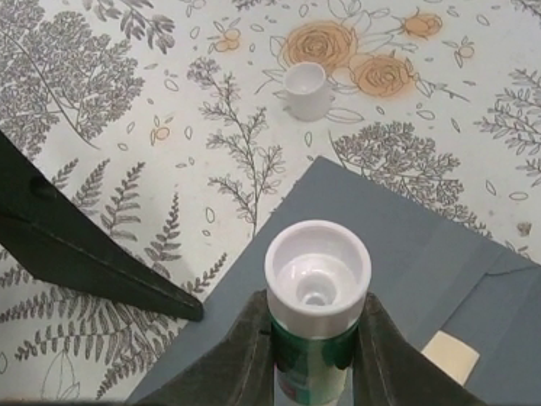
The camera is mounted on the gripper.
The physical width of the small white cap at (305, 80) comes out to 0.021 meters.
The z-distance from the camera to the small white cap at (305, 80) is 0.269 meters.
